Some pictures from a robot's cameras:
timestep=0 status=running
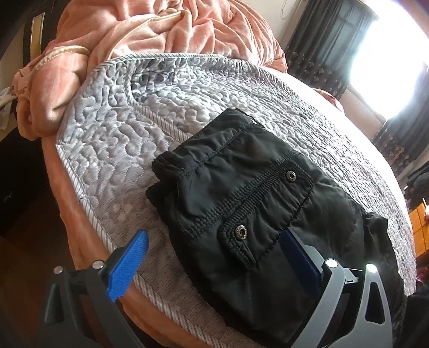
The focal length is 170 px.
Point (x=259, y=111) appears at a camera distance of 30 centimetres.
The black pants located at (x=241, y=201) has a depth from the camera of 14 centimetres.
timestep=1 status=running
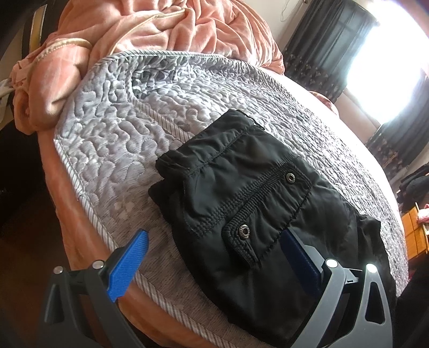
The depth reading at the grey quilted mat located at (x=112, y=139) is 18 centimetres.
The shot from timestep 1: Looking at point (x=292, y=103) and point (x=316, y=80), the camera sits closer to point (x=292, y=103).
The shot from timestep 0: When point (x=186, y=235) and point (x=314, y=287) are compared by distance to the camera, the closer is point (x=314, y=287).
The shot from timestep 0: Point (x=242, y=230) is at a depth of 13 centimetres.
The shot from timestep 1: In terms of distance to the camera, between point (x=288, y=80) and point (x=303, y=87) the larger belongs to point (x=303, y=87).
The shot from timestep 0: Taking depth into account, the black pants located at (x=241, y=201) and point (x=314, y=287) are 9 centimetres apart.
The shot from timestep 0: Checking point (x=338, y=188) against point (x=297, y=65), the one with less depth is point (x=338, y=188).
